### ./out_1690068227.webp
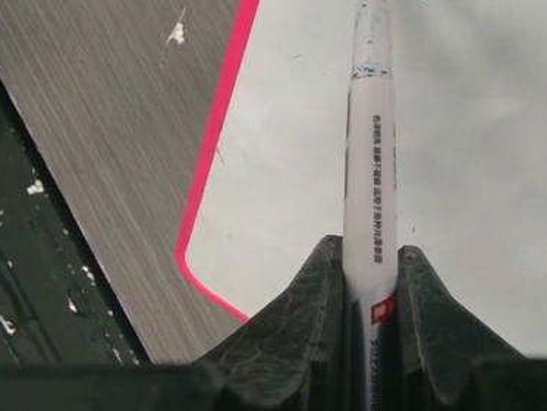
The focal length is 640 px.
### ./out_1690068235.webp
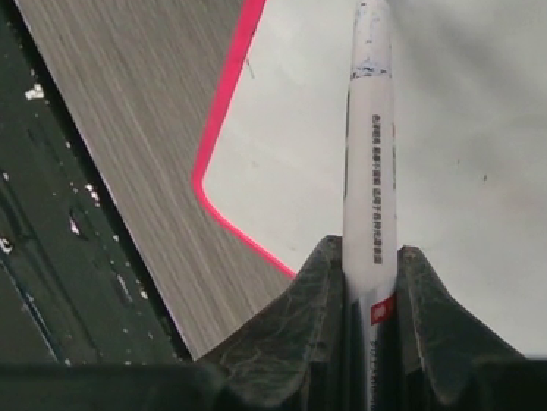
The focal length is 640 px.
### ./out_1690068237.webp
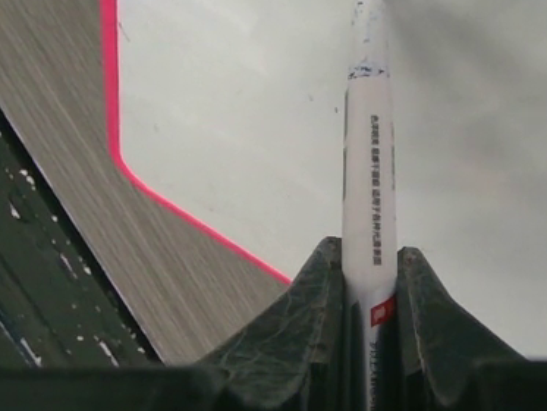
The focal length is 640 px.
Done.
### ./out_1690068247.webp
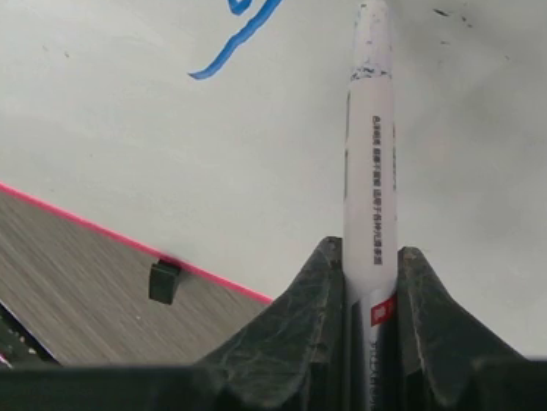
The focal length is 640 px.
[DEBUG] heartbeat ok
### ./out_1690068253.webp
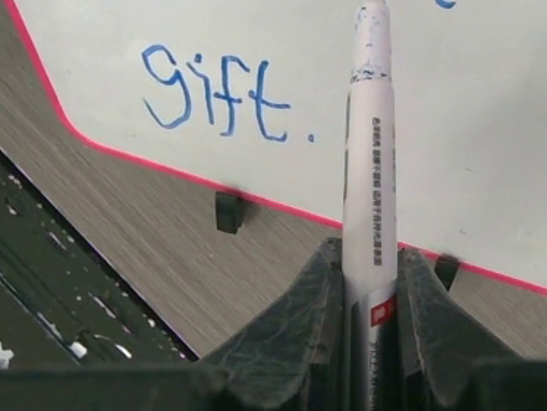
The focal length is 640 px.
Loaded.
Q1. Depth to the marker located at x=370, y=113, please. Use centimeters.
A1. 12.5 cm.

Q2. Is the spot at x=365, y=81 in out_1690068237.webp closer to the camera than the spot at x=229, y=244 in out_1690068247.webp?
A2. Yes.

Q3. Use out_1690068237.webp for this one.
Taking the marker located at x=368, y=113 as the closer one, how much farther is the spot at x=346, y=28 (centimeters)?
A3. 4.6 cm.

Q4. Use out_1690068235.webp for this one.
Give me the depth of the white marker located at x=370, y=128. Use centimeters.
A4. 12.3 cm.

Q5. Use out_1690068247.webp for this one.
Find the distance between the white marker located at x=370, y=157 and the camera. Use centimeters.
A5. 12.2 cm.

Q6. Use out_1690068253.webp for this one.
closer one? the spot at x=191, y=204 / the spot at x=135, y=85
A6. The spot at x=135, y=85.

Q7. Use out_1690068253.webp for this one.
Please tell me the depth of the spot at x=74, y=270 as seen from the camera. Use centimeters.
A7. 48.0 cm.

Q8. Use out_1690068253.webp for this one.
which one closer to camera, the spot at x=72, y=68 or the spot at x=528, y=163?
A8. The spot at x=528, y=163.

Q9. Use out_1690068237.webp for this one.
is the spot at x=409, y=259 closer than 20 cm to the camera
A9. Yes.

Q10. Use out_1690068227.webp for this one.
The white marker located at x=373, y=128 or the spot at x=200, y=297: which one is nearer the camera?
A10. The white marker located at x=373, y=128.

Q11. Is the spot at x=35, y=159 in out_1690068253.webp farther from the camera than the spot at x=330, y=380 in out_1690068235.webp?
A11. Yes.

